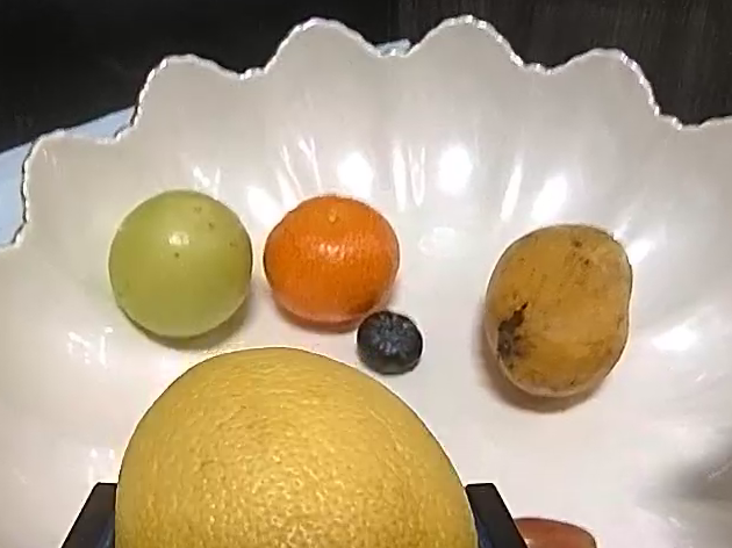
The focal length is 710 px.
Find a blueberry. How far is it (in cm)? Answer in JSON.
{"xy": [388, 336], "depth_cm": 23.0}
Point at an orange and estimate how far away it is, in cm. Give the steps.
Position in the image: (330, 257)
Opposite edges: (263, 256), (397, 263)
Span in pixels = sqrt((397 - 263)^2 + (263 - 256)^2) = 134 px
Real span: about 4.5 cm
Distance = focal length * real span / span in pixels = 710 * 4.5 / 134 = 23.8 cm
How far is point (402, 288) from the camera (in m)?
0.259
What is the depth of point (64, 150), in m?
0.234
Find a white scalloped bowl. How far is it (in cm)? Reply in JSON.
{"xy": [730, 509], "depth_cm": 18.0}
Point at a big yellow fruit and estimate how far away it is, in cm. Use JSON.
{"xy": [291, 519], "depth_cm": 8.1}
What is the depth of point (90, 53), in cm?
44.3
